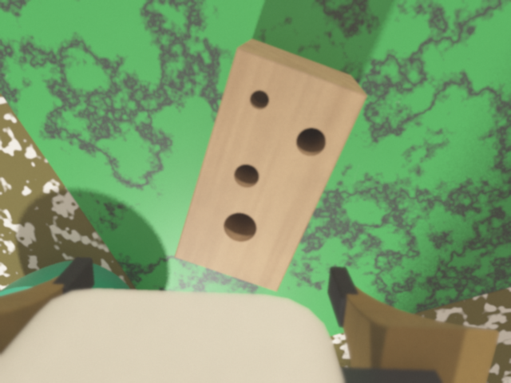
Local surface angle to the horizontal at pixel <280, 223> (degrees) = 0
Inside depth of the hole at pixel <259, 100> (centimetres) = 1.2
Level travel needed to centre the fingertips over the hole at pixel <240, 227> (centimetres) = 0.9
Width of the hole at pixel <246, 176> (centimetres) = 1.0
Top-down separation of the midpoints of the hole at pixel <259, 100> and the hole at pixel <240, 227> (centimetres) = 5.6
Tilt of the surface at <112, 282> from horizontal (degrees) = 71
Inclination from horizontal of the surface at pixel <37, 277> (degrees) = 80
